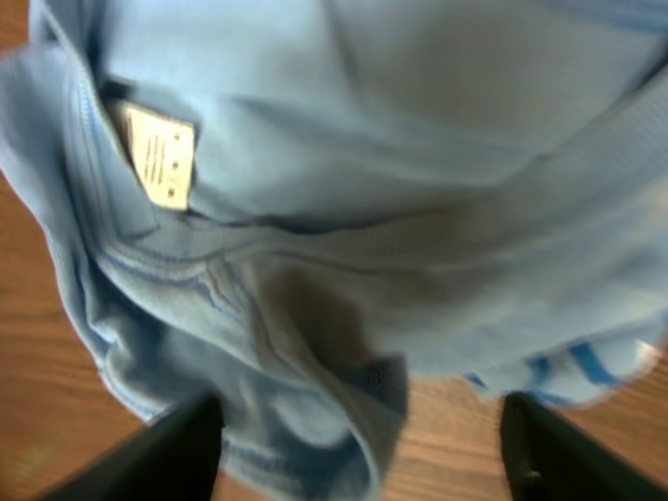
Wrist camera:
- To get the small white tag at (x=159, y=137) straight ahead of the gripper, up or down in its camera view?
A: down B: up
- B
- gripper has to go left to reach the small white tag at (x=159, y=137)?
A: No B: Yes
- B
